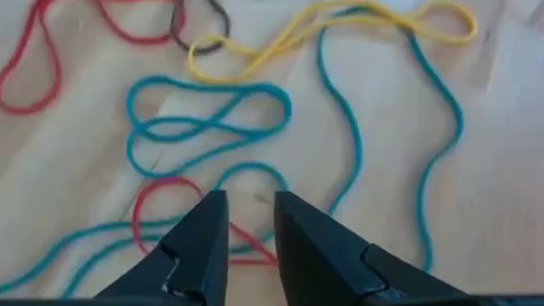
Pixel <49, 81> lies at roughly 18.9 cm from the camera.
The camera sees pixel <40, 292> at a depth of 15.1 cm.
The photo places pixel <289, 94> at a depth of 19.8 cm.
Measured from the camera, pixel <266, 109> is 19.3 cm away.
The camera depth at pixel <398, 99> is 20.2 cm.
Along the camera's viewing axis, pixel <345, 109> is 19.6 cm out.
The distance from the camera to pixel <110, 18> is 20.8 cm.
